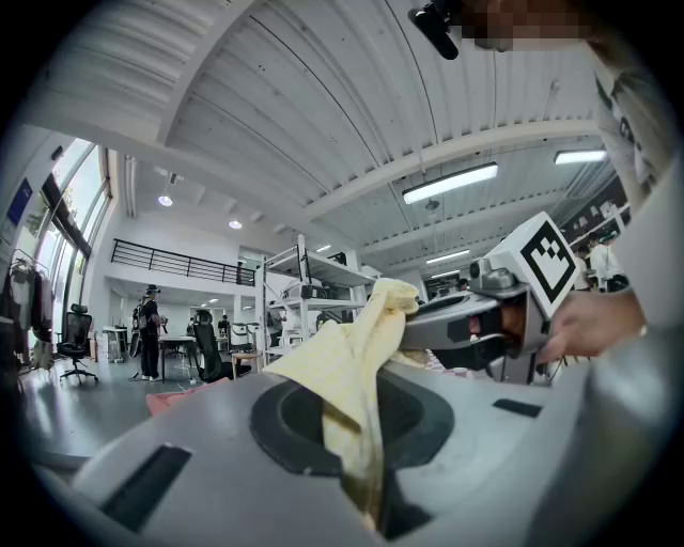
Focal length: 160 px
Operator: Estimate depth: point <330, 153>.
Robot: 1.473 meters
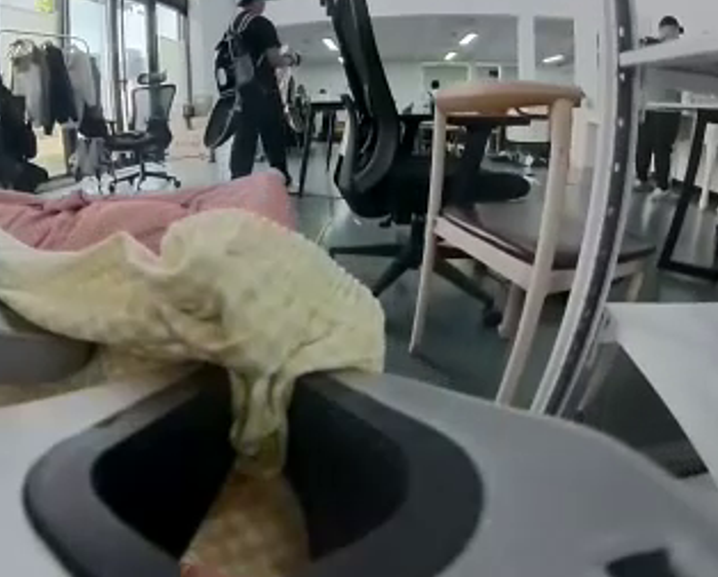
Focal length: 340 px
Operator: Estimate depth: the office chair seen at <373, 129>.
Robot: 0.991 meters
